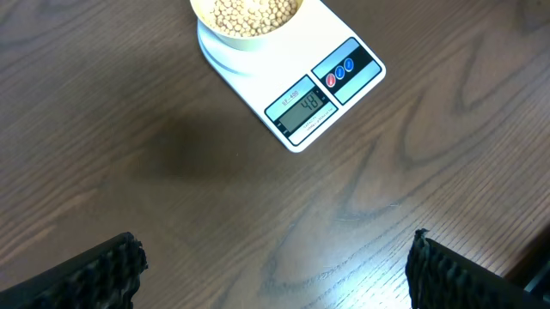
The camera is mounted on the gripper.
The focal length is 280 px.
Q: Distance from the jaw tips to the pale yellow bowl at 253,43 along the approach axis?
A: 9.0 inches
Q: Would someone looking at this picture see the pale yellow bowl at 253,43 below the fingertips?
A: no
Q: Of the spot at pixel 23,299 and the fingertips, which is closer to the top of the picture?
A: the fingertips
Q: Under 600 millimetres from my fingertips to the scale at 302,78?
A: yes
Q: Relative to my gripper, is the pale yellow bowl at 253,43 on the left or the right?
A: left
